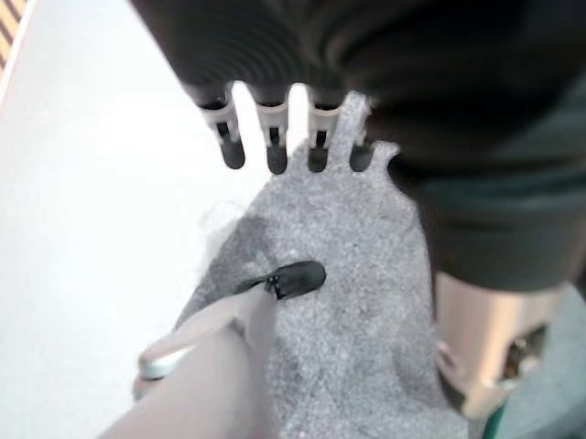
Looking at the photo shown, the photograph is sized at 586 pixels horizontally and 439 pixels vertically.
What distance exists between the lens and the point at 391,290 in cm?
64.6

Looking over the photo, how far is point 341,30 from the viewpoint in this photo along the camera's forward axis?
0.048 metres

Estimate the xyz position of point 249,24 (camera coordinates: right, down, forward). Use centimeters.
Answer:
(-0.9, -3.9, 5.4)

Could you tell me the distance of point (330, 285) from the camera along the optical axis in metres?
0.642

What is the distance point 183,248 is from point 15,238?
0.377 meters

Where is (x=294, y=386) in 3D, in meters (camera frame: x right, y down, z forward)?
(-0.011, 0.322, 0.619)

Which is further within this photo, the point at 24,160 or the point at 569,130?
the point at 24,160

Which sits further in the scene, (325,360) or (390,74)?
(325,360)

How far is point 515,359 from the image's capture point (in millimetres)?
91

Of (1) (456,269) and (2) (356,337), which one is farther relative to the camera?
(2) (356,337)

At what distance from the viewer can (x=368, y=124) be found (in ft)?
0.212

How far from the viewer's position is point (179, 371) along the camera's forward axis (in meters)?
0.176

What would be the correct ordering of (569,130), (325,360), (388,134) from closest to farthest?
(569,130), (388,134), (325,360)

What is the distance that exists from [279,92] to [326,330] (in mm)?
600

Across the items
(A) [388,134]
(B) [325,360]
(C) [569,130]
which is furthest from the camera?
(B) [325,360]

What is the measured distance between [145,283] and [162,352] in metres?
0.483

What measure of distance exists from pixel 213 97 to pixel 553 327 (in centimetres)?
86.1

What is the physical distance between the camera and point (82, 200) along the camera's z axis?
0.656 m

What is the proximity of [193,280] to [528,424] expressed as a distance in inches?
31.76

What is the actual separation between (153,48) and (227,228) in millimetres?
471

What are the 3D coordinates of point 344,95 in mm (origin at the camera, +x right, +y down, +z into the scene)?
(15, -47, 98)

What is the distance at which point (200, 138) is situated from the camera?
2.207ft

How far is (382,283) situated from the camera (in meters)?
0.647
